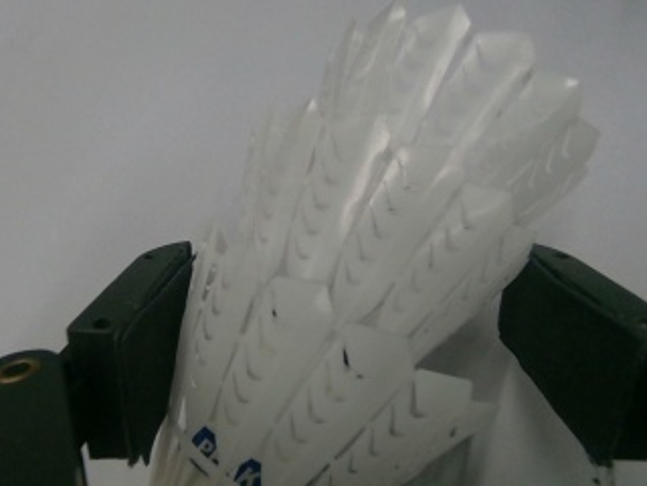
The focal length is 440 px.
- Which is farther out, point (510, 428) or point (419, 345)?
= point (510, 428)
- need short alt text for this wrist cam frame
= A bundle of translucent white plastic strips between two dark gripper jaws.
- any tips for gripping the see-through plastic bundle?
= squeeze gently, it may bend or slip
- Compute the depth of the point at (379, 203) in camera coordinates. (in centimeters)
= 6.3
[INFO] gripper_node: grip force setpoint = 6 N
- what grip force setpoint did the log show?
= 6 N
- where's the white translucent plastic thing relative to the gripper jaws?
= between the two jaws
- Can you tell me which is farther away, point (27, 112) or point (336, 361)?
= point (27, 112)
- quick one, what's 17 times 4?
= 68
